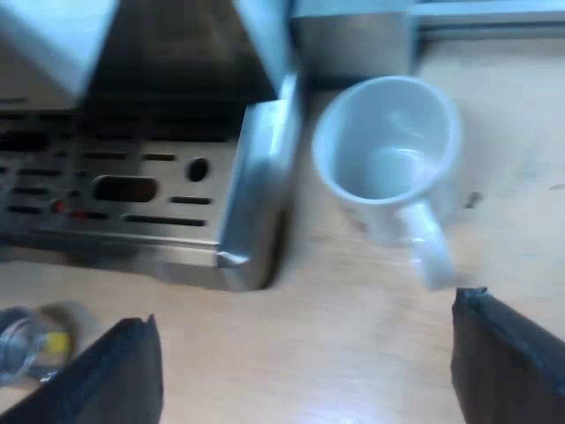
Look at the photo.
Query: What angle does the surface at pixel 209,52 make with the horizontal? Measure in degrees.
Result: 88 degrees
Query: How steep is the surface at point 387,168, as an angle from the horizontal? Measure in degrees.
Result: 20 degrees
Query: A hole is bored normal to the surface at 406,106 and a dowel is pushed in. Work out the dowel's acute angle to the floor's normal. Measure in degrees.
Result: 82 degrees
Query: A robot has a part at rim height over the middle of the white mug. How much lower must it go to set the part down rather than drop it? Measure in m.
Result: 0.082m
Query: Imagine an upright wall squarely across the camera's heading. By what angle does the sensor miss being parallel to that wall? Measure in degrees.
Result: 64 degrees
